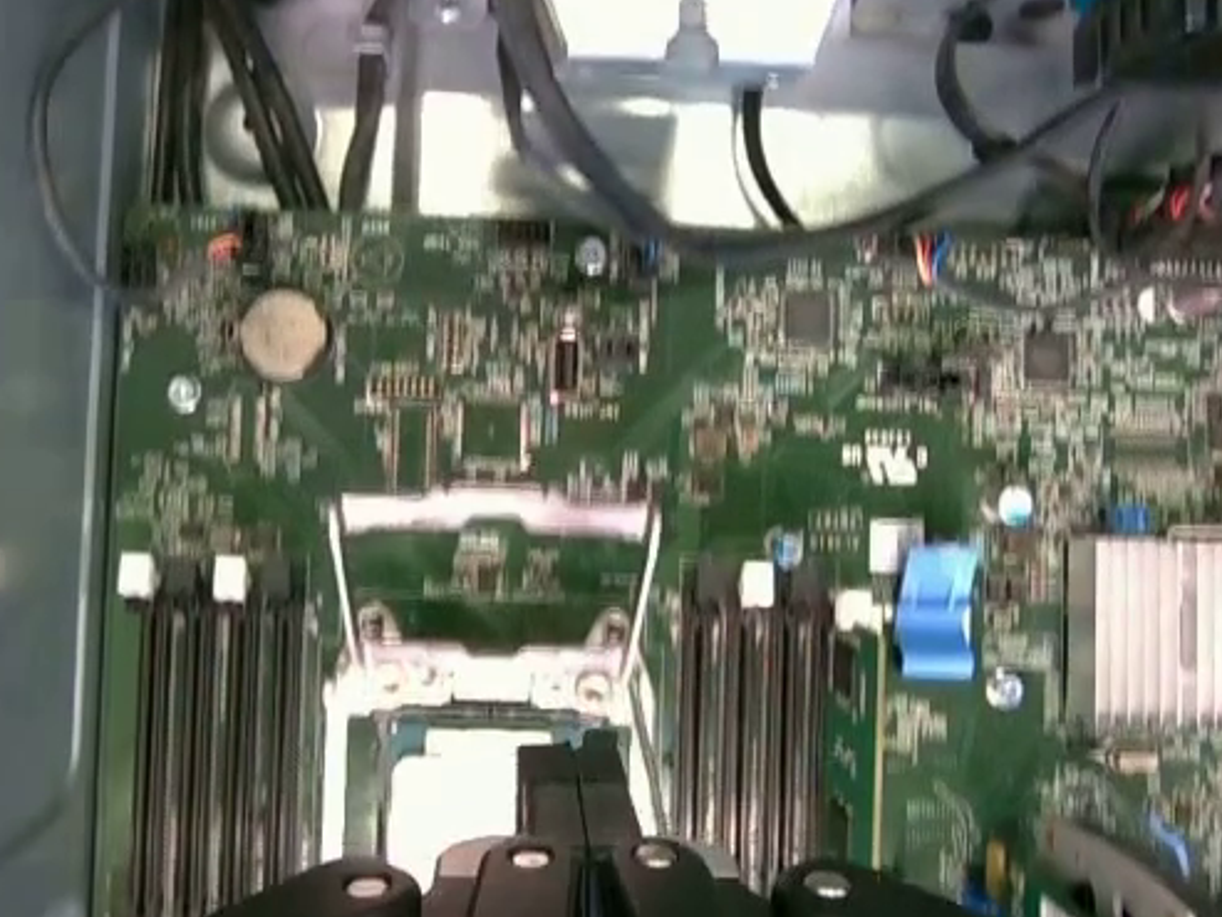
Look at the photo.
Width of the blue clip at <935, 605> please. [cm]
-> 1.8 centimeters
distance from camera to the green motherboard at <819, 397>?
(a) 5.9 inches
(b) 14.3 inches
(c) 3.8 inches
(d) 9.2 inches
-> (d) 9.2 inches
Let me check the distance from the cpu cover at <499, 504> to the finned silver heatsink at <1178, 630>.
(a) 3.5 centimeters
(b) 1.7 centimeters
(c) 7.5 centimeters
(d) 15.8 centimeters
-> (d) 15.8 centimeters
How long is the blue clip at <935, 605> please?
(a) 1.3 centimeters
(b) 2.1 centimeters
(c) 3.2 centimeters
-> (c) 3.2 centimeters
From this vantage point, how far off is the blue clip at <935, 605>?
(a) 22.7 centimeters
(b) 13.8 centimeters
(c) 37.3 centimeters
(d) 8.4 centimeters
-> (a) 22.7 centimeters
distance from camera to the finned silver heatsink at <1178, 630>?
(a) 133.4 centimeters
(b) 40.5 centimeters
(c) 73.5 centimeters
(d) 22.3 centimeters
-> (d) 22.3 centimeters
